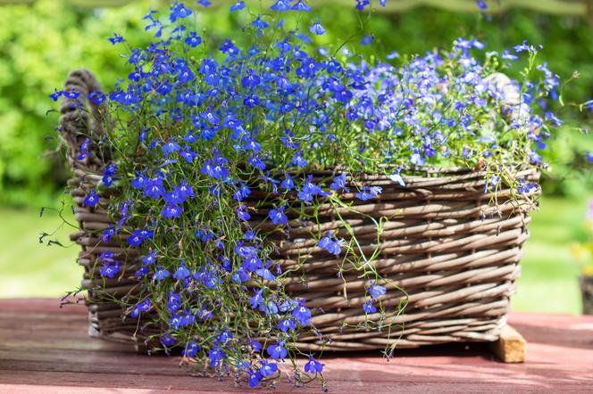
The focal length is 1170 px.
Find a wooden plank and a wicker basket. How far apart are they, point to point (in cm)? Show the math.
Wooden plank: pixel (510, 346), depth: about 102.1 cm
Wicker basket: pixel (411, 245), depth: about 97.4 cm
Offset across the image: about 12.8 cm
Depth offset = 102.1 - 97.4 = 4.7 cm
Distance = sqrt(offset across the image^2 + depth offset^2) = sqrt(12.8^2 + 4.7^2) = 13.6 cm
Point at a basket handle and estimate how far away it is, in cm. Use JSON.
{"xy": [83, 122], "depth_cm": 101.8}
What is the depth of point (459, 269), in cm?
99.9
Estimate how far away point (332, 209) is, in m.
0.953
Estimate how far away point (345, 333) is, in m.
1.000
